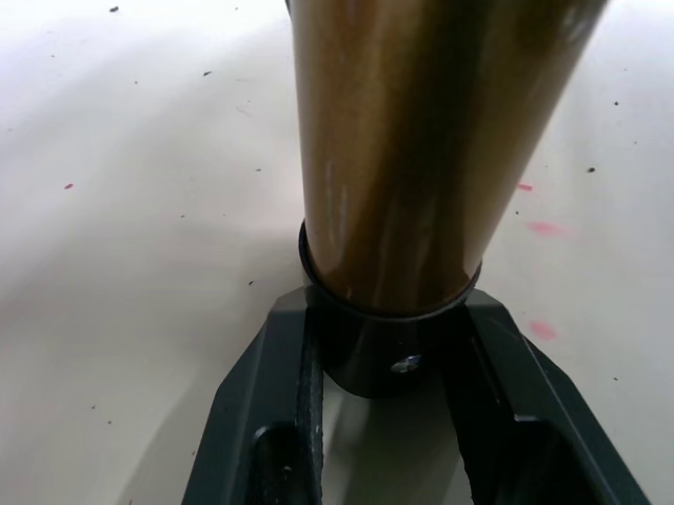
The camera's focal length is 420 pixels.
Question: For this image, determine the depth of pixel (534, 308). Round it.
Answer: Its depth is about 10 cm.

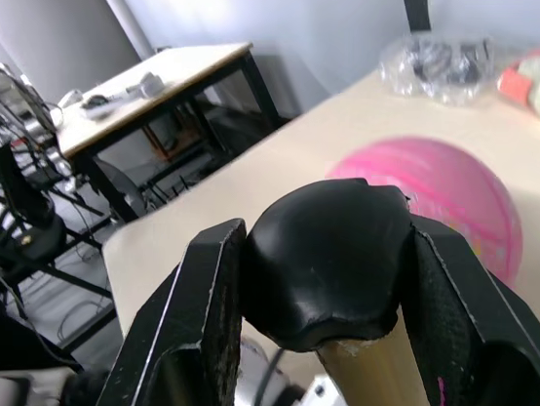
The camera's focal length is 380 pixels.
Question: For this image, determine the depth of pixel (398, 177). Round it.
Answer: Its depth is about 27 cm.

